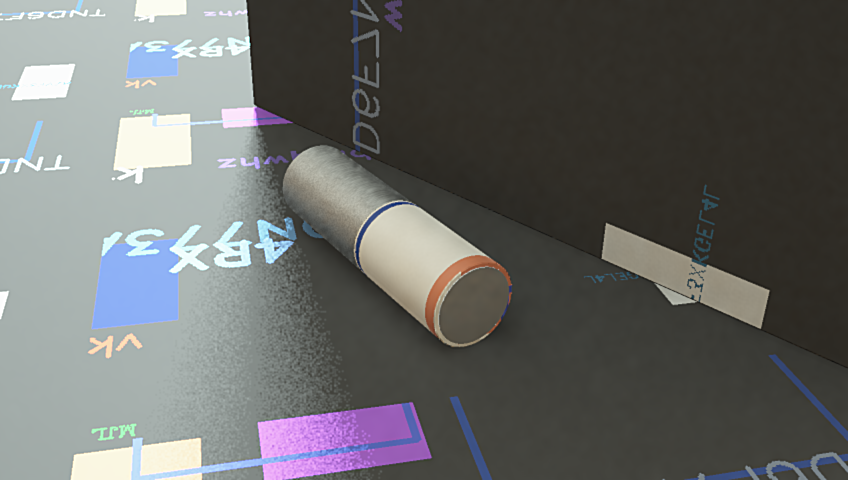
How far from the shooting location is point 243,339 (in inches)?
7.24

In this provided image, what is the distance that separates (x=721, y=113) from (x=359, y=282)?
8.2cm

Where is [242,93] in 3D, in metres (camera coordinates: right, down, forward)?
(-0.059, -0.047, 0.304)

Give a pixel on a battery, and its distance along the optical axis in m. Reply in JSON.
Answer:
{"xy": [399, 246], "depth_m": 0.185}

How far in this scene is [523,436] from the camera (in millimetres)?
160

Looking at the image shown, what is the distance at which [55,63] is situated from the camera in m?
0.327

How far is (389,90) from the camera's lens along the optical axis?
0.245 meters

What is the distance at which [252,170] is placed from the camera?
0.829 feet

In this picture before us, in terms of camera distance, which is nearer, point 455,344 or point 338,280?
point 455,344

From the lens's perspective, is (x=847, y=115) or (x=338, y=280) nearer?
(x=847, y=115)

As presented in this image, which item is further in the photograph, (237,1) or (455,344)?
(237,1)

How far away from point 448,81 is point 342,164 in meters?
0.036

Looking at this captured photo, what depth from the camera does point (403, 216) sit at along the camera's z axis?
7.52 inches

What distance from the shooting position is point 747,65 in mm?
172

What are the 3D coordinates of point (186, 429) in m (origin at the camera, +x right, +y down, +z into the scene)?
(-0.040, 0.032, 0.160)

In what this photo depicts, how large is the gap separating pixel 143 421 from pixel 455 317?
59 mm

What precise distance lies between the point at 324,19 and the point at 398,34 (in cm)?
2.9

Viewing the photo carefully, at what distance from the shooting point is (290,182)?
218 mm
